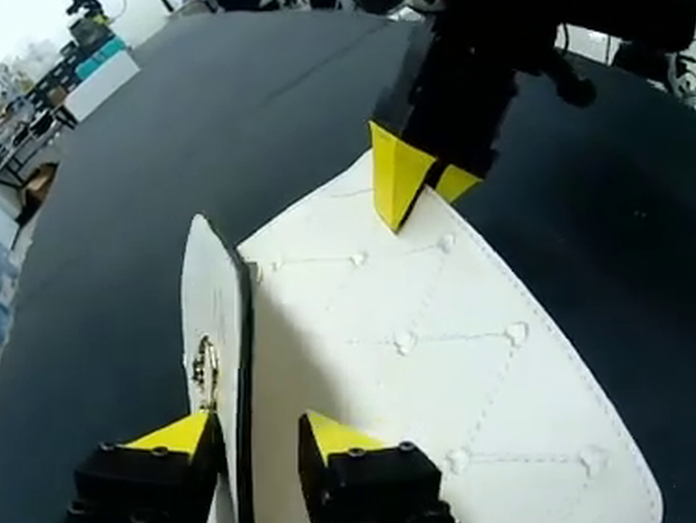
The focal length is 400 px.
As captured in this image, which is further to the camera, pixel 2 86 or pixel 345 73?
pixel 2 86

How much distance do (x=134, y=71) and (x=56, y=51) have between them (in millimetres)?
4150

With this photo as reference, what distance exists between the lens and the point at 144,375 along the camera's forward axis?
0.24m

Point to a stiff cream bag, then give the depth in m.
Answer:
[443, 373], 0.128 m

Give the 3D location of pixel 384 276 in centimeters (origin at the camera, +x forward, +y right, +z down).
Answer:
(15.8, 1.5, 0.6)

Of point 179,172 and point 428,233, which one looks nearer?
point 428,233

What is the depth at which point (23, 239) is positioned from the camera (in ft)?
11.11

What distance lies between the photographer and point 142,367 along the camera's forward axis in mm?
243

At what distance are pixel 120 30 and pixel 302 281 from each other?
5373mm

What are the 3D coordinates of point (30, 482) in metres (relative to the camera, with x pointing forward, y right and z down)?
(0.204, -0.247, 0.186)

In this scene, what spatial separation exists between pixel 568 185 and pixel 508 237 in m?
0.06

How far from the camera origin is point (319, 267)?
175 mm

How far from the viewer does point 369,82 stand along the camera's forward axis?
36.4 cm

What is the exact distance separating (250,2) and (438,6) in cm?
431.7

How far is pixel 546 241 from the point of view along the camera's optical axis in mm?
191

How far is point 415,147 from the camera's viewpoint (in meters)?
0.14

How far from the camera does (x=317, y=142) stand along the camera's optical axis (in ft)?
1.08

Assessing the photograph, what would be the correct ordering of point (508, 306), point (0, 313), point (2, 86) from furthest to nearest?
point (2, 86) → point (0, 313) → point (508, 306)
